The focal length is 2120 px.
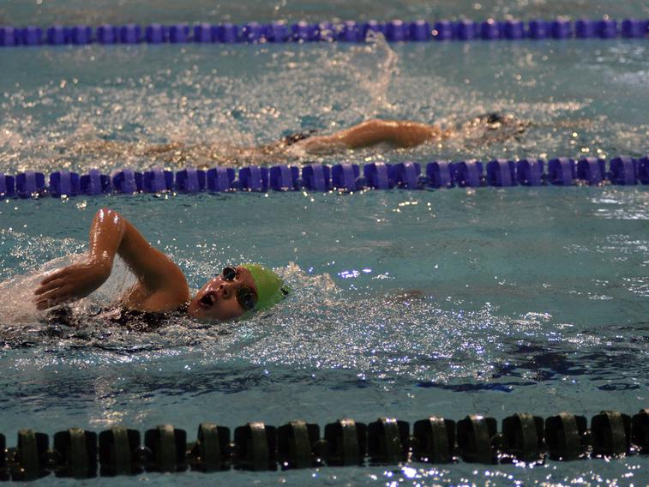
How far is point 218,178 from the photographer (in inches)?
403

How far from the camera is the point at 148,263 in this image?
6.83 metres

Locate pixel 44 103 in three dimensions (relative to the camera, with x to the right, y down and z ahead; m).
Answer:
(-1.69, -0.85, 12.81)

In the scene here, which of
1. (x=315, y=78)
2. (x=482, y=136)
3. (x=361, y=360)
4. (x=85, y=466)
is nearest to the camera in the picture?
(x=85, y=466)

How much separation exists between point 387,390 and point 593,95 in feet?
24.6

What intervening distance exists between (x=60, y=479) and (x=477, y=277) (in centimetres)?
316

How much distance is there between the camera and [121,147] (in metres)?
11.0

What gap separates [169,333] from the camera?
22.0ft

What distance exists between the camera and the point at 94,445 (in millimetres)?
5312

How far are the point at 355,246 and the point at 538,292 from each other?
120cm

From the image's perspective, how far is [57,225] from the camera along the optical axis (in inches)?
359

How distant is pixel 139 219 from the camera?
30.7 feet

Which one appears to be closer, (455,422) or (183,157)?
(455,422)

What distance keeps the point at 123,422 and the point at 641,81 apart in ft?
29.1

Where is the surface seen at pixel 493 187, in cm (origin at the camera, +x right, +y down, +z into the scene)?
(83, -28, 1040)

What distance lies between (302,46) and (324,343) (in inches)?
372

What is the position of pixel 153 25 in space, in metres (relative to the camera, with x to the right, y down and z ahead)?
(-1.33, -1.70, 16.51)

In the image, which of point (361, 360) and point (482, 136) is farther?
point (482, 136)

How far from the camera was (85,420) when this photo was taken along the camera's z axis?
18.7 ft

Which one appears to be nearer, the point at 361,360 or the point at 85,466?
the point at 85,466

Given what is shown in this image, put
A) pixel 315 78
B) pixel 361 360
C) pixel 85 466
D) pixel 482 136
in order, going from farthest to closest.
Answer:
1. pixel 315 78
2. pixel 482 136
3. pixel 361 360
4. pixel 85 466

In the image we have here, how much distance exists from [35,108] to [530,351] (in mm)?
6493

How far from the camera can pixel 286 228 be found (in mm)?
9242
